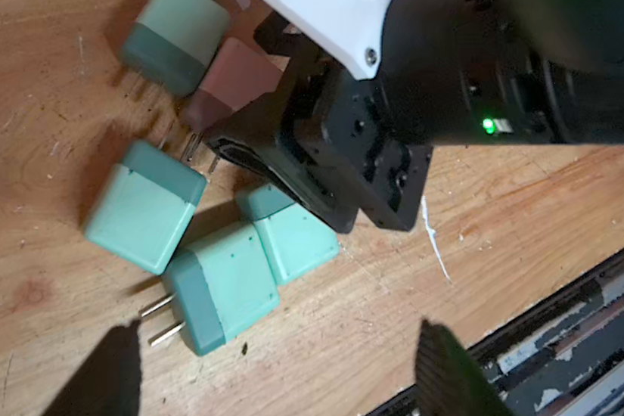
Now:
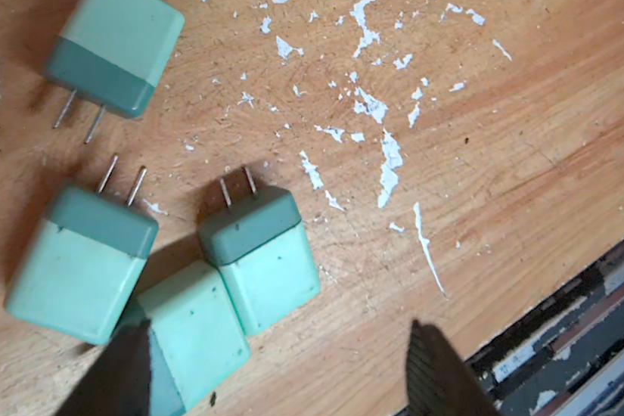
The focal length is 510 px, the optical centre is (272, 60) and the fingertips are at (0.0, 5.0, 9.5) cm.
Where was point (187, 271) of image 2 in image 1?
[226, 228]
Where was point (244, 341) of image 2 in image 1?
[275, 287]
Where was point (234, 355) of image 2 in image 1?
[267, 298]
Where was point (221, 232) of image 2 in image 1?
[255, 192]
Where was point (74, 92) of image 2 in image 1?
[141, 73]
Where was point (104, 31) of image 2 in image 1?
[169, 19]
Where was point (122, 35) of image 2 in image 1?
[183, 24]
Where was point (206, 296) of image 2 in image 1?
[243, 243]
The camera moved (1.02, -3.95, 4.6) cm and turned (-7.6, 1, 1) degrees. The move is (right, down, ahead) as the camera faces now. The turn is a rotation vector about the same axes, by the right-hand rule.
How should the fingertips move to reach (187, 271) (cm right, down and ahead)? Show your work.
In image 1: (226, 228)
Lens distortion: small
Without the rotation = (226, 228) rotated by (7.6, -1, -1) degrees = (221, 157)
Parallax in y = 157 - 271 = -114 px
Pixels from centre = 157 - 60 = 97 px
Depth = (focal length · move down - pixels from centre · move ahead) / parallax = (510 · (-3.95) - 97 · 4.6) / (-114) = (-2014.5 - 446.2) / (-114) = -2460.7 / (-114) = 21.6 cm
Right of the camera ≈ -3.6 cm
Down from the camera ≈ 8.4 cm
Offset = (right, down, depth) - fingertips = (-3.6, 8.4, 21.6) - (0.0, 5.0, 9.5) = (-3.6, 3.4, 12.1) cm
If I closed now, would that point be between the fingertips? no
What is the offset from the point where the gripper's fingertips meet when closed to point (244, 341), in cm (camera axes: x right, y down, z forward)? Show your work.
In image 1: (275, 287)
Lens distortion: small
Without the rotation = (275, 287) rotated by (7.6, -1, -1) degrees = (269, 210)
Parallax in y = 210 - 341 = -131 px
Pixels from centre = 210 - 60 = 150 px
Depth = (focal length · move down - pixels from centre · move ahead) / parallax = (510 · (-3.95) - 150 · 4.6) / (-131) = (-2014.5 - 690) / (-131) = -2704.5 / (-131) = 20.6 cm
Right of the camera ≈ -1.1 cm
Down from the camera ≈ 10.7 cm
Offset = (right, down, depth) - fingertips = (-1.1, 10.7, 20.6) - (0.0, 5.0, 9.5) = (-1.1, 5.7, 11.1) cm
If I closed now, would that point be between the fingertips? no
